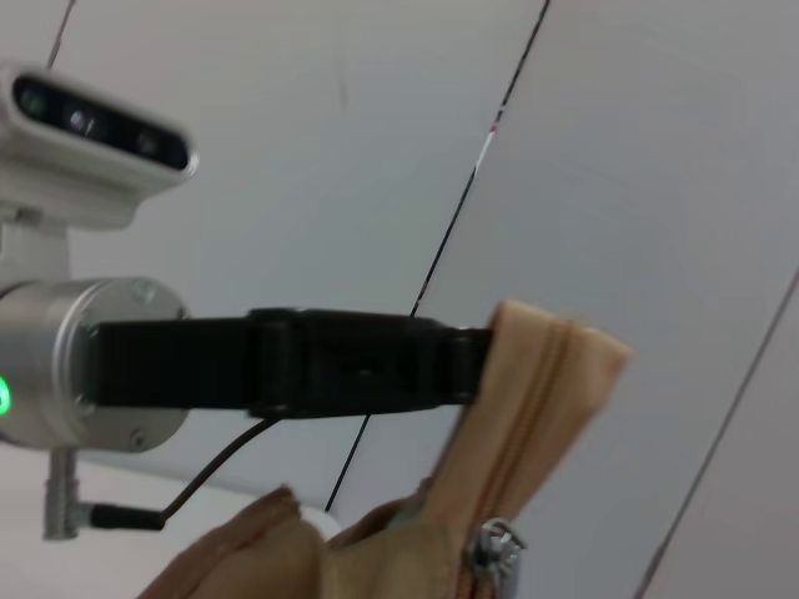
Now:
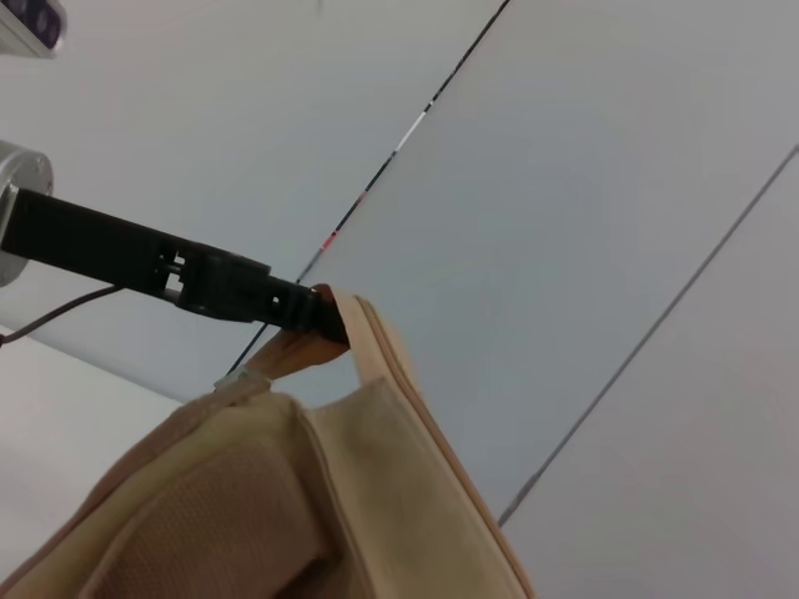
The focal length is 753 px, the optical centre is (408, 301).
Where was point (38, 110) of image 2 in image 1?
[120, 258]
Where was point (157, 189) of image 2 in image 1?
[245, 301]
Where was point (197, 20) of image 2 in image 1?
[245, 135]
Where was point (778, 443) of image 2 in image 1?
out of view
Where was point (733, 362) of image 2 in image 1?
out of view
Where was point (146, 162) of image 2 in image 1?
[229, 279]
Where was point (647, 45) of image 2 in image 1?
[699, 35]
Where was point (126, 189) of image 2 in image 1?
[217, 308]
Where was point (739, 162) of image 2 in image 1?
out of view
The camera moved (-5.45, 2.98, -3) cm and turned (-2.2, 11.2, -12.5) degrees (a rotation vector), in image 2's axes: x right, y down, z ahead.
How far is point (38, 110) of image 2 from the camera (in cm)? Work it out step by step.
Match in image 1: (120, 258)
Lens distortion: small
Corrected for the turn = (120, 258) rotated by (2.2, -11.2, 12.5) degrees = (-44, 138)
Shift in x = -44 - 38 = -82 px
Pixels from centre = -44 - 408 = -452 px
Depth = (focal length · move right - pixels from centre · move ahead) / shift = (753 · (-5.45) - (-452) · (-3)) / (-82) = (-4103.85 - 1356) / (-82) = -5459.85 / (-82) = 66.6 cm
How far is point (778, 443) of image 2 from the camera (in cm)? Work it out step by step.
Match in image 1: out of view, so can't triangulate
Depth ≈ 43.2 cm
